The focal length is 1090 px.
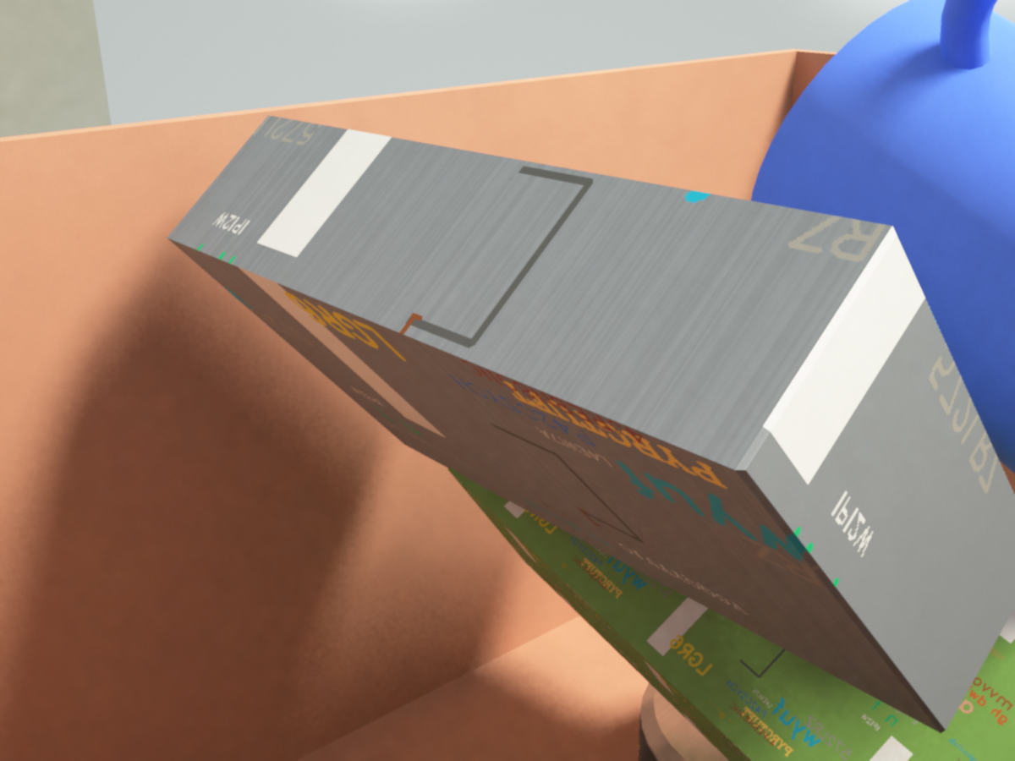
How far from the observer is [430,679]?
40.3 cm

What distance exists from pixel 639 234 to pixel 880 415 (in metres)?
0.045

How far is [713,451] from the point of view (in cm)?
13.8

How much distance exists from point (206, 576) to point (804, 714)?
0.179m

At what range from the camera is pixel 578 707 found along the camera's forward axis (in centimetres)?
39.6

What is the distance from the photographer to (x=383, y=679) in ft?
1.271

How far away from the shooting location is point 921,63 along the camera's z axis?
23.7 cm

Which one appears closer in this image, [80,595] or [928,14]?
[928,14]

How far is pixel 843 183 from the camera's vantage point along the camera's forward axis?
24.2 cm

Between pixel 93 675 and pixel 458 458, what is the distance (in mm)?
129

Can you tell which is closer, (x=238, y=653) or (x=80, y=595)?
(x=80, y=595)

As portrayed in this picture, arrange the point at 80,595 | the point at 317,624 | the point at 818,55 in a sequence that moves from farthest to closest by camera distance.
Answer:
the point at 818,55, the point at 317,624, the point at 80,595

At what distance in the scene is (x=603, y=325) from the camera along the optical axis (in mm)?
162

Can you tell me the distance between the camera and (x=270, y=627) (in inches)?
13.71

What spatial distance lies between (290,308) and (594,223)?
8.7cm

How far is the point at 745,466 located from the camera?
5.32 inches

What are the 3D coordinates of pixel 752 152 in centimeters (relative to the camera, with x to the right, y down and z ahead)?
(9.8, -9.1, 43.4)

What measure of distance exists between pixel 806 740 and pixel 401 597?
17.4 cm

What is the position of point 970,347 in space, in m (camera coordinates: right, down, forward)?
(0.096, -0.007, 0.226)

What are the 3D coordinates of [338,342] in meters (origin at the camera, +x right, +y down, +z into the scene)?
(-0.037, -0.008, 0.238)

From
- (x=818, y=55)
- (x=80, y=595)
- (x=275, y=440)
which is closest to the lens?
(x=80, y=595)

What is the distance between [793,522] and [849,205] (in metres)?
0.118
